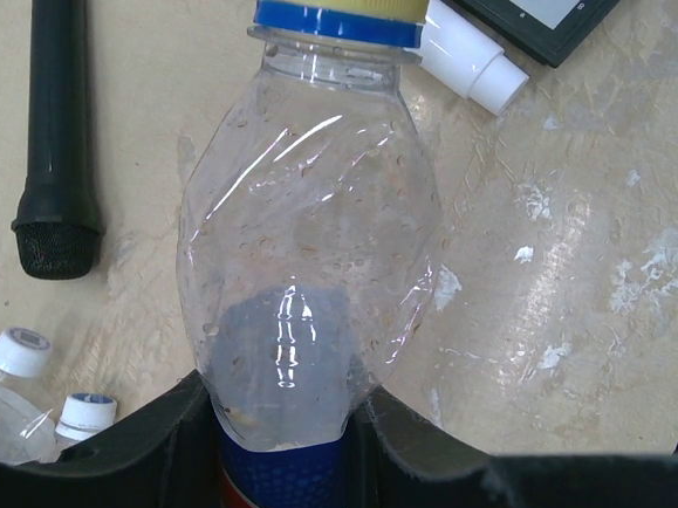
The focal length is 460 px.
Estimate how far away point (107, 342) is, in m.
0.306
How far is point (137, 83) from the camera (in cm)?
31.6
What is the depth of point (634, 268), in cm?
24.6
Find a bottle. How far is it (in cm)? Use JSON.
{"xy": [309, 258], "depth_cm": 8.4}
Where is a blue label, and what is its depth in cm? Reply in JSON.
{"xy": [283, 496], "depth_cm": 9.9}
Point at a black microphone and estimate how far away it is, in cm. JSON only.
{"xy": [57, 222], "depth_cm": 27.1}
